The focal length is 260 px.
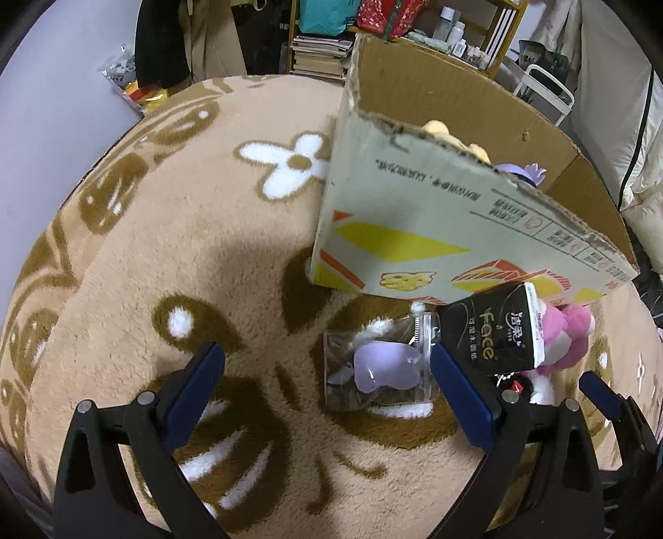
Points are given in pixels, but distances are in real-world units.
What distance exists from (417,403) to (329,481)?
74 mm

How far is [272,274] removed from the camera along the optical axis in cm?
15.4

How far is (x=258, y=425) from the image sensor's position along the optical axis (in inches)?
4.72

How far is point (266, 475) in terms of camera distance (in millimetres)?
109

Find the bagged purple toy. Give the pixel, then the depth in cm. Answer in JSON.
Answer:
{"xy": [381, 367], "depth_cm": 13.3}

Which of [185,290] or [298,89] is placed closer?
[185,290]

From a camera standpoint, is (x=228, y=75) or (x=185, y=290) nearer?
(x=185, y=290)

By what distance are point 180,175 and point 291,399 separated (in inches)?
7.74

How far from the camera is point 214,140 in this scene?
20.7 centimetres

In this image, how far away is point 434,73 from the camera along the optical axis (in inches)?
5.34

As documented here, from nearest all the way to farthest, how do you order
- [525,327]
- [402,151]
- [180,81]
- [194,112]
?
[402,151], [525,327], [194,112], [180,81]

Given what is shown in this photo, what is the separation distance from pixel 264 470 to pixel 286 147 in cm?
24.5

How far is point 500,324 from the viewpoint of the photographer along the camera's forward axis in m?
0.113

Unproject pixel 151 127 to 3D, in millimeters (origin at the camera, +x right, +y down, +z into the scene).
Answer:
(-234, -189, 239)

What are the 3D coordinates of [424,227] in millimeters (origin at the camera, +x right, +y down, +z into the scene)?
(36, -16, 89)

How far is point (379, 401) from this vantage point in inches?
5.31

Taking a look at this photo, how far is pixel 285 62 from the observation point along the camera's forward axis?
0.686 meters

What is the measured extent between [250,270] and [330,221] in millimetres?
78
